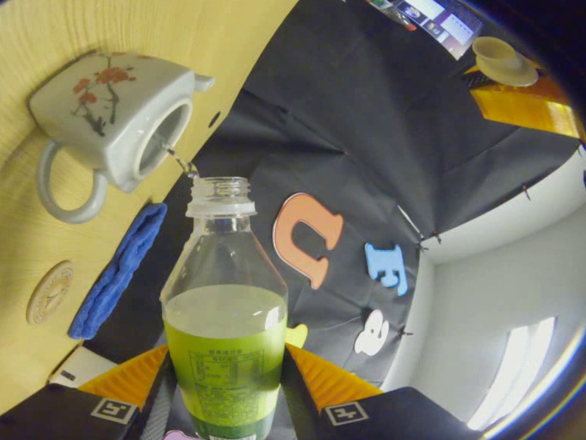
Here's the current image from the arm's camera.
1. Give me the depth of point (144, 231). (in cm)
40.3 cm
2. What's the distance to point (340, 364) from the camera position? (in cm)
89.2 cm
3. Which would the camera see as farther away: point (399, 289) or point (83, 129)?
point (399, 289)
4. How far is point (370, 199) from me, looking through this camera? (in cm)
123.7 cm
5. How far is it from point (83, 129) over to point (46, 170)? (in cm)
3.9 cm
6. Please tell me the depth of point (388, 193) as seen from the camera. (in cm)
129.4 cm
